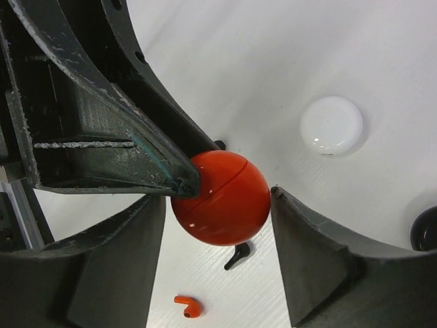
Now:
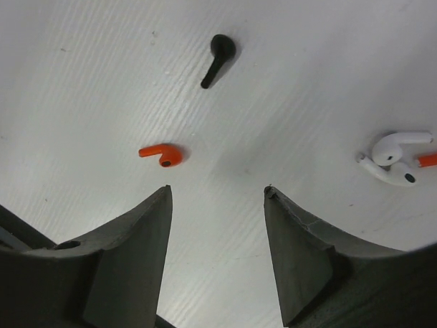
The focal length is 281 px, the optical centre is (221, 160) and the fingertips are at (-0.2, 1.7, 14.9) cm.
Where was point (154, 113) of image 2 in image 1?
[192, 273]
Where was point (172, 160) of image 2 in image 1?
[191, 314]
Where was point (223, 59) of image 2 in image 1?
[241, 254]
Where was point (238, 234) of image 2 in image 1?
out of view
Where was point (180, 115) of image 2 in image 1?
[208, 281]
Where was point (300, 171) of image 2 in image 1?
out of view
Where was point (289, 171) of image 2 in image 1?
out of view
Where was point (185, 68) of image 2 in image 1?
[218, 251]
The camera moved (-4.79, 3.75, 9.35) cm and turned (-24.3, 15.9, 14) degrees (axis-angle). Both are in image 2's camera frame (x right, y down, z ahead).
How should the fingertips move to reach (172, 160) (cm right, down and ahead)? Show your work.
In image 1: (191, 314)
Lens distortion: small
With the camera's turn undone = (191, 314) rotated by (24.3, -15.9, -14) degrees = (139, 198)
Parallax in y = 198 - 160 = 38 px
Pixels from centre = 198 - 160 = 38 px
Depth = (focal length × move down - pixels from centre × move ahead) / parallax = (281 × 3.75 - 38 × 9.35) / 38 = (1053.75 - 355.3) / 38 = 698.45 / 38 = 18.4 cm
Right of the camera = (x - centre x) × depth / focal length = (172 - 221) × 18.4 / 281 = -3.2 cm
Down from the camera = (y - centre y) × depth / focal length = (160 - 160) × 18.4 / 281 = 0.0 cm
Offset = (right, down, depth) - fingertips = (-3.2, 0.0, 18.4) - (-0.2, 1.7, 14.9) = (-3.0, -1.7, 3.5) cm
If I closed now, would that point be between the fingertips? no
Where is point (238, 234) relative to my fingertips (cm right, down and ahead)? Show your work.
In image 1: out of view, so can't triangulate
Estimated depth ≈ 20.0 cm
Right of the camera = (x - centre x) × depth / focal length = (238 - 221) × 20.0 / 281 = 1.2 cm
Down from the camera = (y - centre y) × depth / focal length = (234 - 160) × 20.0 / 281 = 5.3 cm
Offset = (right, down, depth) - fingertips = (1.2, 5.3, 20.0) - (-0.2, 1.7, 14.9) = (1.4, 3.6, 5.1) cm
If I closed now, would that point be between the fingertips? no
